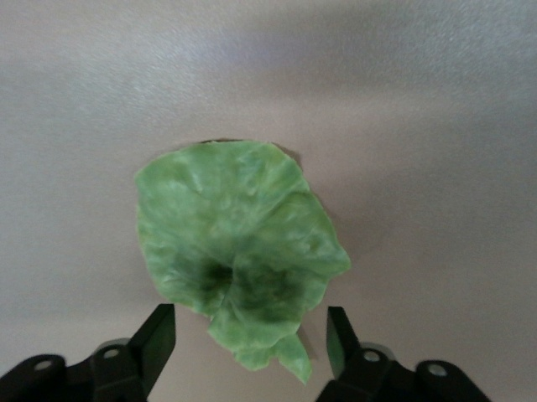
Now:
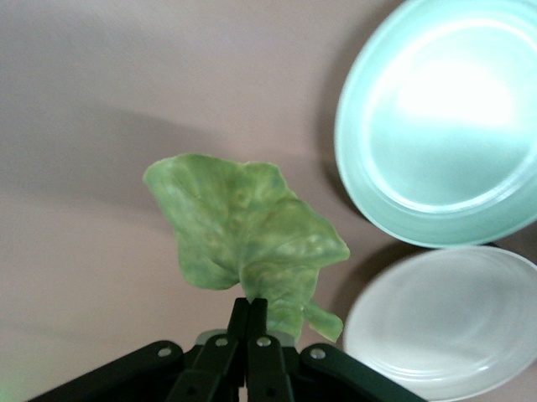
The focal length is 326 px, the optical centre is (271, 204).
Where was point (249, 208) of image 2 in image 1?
moved
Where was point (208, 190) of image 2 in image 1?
moved
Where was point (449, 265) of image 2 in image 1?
out of view
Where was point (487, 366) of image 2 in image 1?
out of view
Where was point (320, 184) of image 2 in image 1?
out of view
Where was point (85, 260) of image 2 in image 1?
out of view
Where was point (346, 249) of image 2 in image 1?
moved
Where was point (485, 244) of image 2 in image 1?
out of view
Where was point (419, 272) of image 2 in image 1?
out of view
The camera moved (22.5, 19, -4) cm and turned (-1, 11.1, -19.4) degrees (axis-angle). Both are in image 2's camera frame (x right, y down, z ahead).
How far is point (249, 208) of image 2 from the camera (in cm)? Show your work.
Same point in image 1: it moved, so can't triangulate
Estimated depth ≈ 15.1 cm
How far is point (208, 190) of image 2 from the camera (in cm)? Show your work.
Same point in image 1: it moved, so can't triangulate
Estimated depth ≈ 14.9 cm
